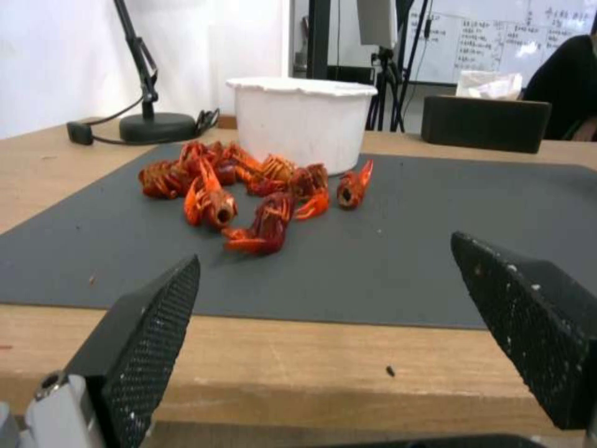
Depth to the mat near (x=324, y=251), please. In m, please.
Answer:
0.262 metres
Range to the surface at (x=209, y=104) (m)?
Answer:
0.734 metres
The surface at (x=446, y=40) or the surface at (x=268, y=43): which one is farther away from the camera?
Answer:
the surface at (x=446, y=40)
Estimate depth: the surface at (x=444, y=333). In m, please.
Answer:
0.190 metres
Which of the surface at (x=197, y=46) and the surface at (x=236, y=379) is the camera farther from?
Answer:
the surface at (x=197, y=46)
how far away is the surface at (x=525, y=45) from the camera in this shot
In m, please.
Answer:
2.283 metres
